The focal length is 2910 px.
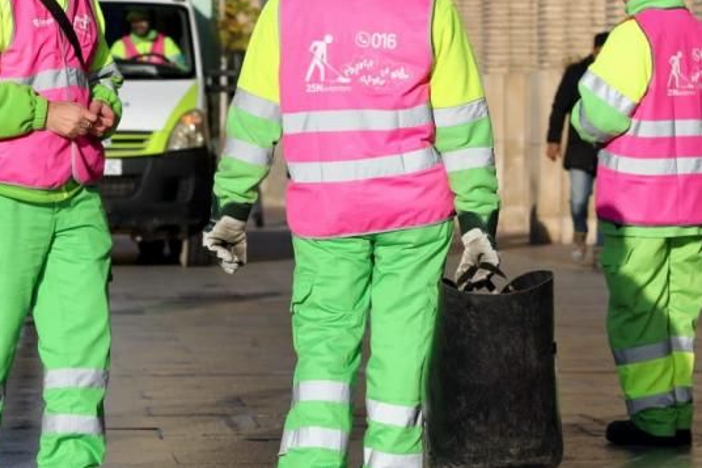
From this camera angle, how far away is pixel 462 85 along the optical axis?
793 cm

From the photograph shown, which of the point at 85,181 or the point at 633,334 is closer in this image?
the point at 85,181

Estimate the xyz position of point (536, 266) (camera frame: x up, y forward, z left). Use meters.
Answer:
(-0.25, 22.42, -1.43)

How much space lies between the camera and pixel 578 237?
914 inches

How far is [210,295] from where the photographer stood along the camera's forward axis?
19505mm

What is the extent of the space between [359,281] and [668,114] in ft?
8.01

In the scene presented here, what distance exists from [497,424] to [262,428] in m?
3.14

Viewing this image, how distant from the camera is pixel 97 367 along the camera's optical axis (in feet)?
27.2

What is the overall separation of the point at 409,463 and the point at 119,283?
13338mm

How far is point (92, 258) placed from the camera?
27.3 ft

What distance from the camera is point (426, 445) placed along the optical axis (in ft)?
28.2

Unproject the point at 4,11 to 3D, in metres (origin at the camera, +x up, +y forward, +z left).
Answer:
(0.63, 8.25, 0.98)

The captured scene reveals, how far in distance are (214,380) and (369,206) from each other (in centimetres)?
517

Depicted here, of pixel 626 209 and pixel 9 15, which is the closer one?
pixel 9 15

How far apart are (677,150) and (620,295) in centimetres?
54

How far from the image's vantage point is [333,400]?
778 cm

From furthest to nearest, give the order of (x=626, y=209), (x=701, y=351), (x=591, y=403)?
(x=701, y=351)
(x=591, y=403)
(x=626, y=209)

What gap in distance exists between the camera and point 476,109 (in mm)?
7896

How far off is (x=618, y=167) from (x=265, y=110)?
7.64 feet

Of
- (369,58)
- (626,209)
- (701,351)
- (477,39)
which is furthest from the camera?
(477,39)

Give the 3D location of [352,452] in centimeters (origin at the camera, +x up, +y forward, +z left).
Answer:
(-74, 993, -1)

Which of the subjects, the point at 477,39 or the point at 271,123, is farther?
the point at 477,39

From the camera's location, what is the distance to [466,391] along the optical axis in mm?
7859
